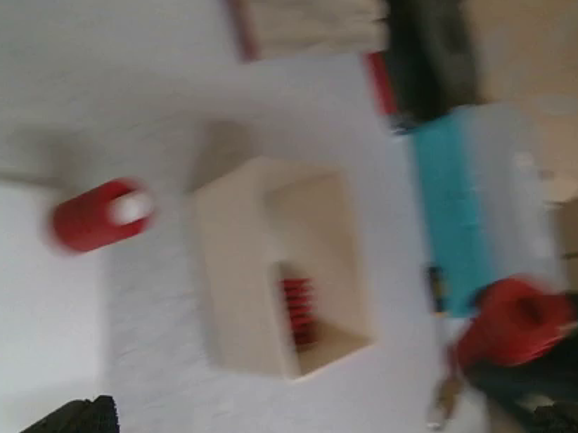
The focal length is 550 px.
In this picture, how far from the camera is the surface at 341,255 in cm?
The camera is 43.3 centimeters from the surface at 341,255.

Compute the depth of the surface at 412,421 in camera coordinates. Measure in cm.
That's 57.5 centimeters.

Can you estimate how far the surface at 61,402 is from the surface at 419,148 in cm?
My estimate is 54.2 centimeters.

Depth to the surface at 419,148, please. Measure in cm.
70.6 centimeters, roughly.

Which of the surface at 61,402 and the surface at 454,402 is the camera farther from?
The surface at 454,402, I'd say.

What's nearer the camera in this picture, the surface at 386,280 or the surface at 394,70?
The surface at 386,280.

